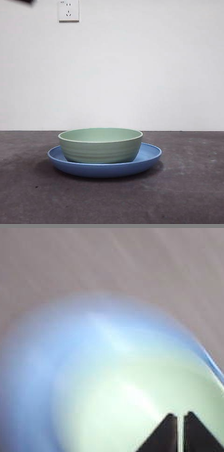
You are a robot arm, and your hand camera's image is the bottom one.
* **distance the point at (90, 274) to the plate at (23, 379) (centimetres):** 15
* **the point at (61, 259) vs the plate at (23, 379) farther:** point at (61, 259)
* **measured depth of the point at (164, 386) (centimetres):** 41
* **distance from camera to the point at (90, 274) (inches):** 20
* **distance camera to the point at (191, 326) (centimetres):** 47
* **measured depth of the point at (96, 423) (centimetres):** 38
